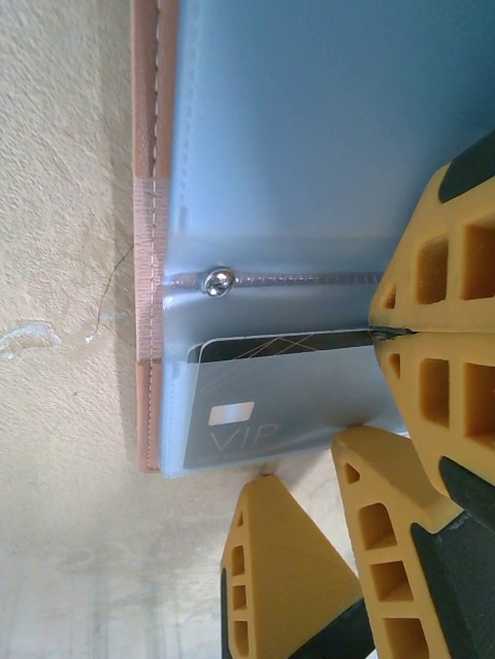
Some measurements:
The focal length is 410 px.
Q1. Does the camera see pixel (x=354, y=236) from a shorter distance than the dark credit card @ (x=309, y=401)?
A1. Yes

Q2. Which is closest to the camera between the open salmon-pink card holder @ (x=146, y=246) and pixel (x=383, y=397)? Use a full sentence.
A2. Looking at the open salmon-pink card holder @ (x=146, y=246) and pixel (x=383, y=397), the camera sits closer to the open salmon-pink card holder @ (x=146, y=246).

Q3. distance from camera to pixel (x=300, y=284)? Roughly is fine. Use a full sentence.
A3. The camera is separated from pixel (x=300, y=284) by 9 cm.

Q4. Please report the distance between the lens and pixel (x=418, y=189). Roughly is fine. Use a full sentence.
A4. Pixel (x=418, y=189) is at a depth of 8 cm.

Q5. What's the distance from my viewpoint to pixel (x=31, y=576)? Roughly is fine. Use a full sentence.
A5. The depth of pixel (x=31, y=576) is 19 cm.

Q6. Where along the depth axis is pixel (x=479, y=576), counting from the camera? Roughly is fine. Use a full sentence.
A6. From the viewpoint of this photo, pixel (x=479, y=576) is 8 cm away.

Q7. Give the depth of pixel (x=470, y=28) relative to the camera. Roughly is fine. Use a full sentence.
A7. The camera sees pixel (x=470, y=28) at a depth of 6 cm.

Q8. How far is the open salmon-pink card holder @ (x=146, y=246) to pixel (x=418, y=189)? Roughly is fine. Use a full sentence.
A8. distance from the open salmon-pink card holder @ (x=146, y=246) to pixel (x=418, y=189) is roughly 5 cm

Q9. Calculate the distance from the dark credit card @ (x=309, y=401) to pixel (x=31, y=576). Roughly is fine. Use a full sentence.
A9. Taking depth into account, the dark credit card @ (x=309, y=401) and pixel (x=31, y=576) are 17 cm apart.

